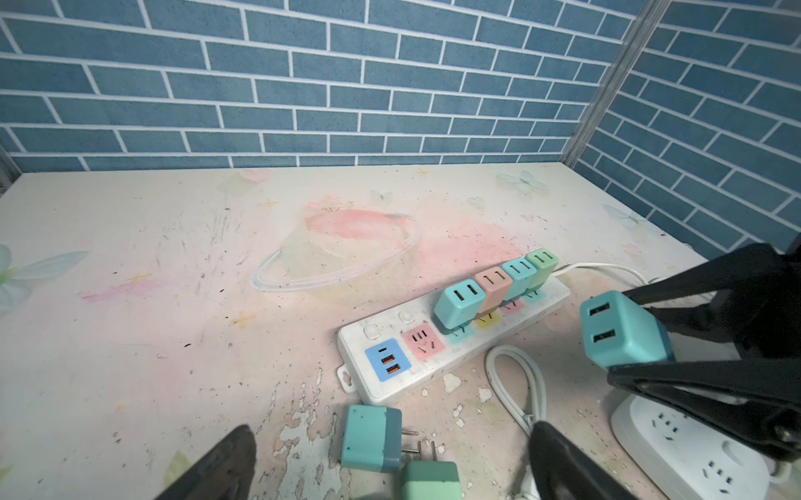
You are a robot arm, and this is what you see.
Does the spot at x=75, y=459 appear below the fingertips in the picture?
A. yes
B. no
A
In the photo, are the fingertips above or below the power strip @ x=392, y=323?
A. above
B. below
B
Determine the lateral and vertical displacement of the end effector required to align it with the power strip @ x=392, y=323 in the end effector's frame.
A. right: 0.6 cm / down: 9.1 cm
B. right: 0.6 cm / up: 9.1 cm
A
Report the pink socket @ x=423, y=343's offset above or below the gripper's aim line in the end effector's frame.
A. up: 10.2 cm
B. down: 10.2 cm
B
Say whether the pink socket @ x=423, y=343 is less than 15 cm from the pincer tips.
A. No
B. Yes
A
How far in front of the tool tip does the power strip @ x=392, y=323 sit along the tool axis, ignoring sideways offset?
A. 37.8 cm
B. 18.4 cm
B
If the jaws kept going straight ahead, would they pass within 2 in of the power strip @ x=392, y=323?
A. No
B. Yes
A
